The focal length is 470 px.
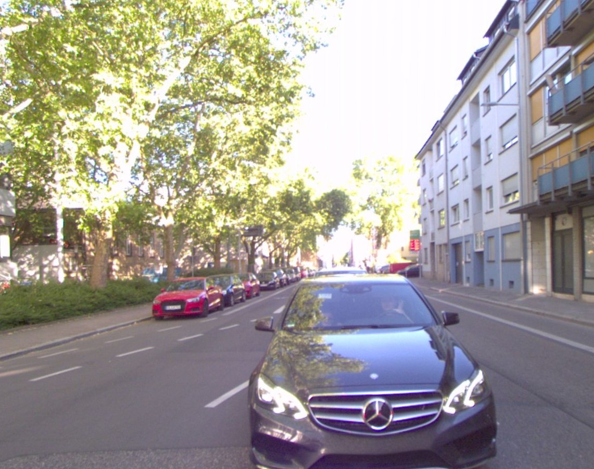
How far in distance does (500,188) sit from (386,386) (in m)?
23.6

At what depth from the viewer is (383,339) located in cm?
429

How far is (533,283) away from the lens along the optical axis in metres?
20.0

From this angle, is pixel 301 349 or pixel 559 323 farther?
pixel 559 323

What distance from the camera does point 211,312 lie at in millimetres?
17354

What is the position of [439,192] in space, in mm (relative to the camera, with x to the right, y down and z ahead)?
(12315, -3479, 39752)

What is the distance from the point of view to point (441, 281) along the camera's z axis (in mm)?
37935

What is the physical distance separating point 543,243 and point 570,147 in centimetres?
474

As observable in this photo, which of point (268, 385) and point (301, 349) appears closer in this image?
point (268, 385)

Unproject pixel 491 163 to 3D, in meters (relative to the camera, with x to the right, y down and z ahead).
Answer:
(10.87, -3.89, 25.85)

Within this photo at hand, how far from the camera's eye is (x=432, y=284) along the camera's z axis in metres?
35.4

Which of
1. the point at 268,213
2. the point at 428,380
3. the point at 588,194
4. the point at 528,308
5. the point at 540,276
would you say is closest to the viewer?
the point at 428,380

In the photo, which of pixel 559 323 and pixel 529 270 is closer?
pixel 559 323

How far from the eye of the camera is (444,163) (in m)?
37.3

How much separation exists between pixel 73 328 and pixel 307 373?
13.4 metres

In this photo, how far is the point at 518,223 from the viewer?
71.5ft

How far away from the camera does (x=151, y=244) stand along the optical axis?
6322 cm

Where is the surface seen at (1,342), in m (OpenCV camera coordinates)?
(-7.23, 2.72, 12.15)

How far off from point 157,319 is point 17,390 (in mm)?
8942

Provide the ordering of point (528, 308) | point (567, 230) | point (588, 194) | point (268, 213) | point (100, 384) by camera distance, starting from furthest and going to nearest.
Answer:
point (268, 213) > point (567, 230) > point (528, 308) > point (588, 194) > point (100, 384)

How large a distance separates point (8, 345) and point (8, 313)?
222 centimetres

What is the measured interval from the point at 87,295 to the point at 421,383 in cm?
1726

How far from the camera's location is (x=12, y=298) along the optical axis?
15248 millimetres
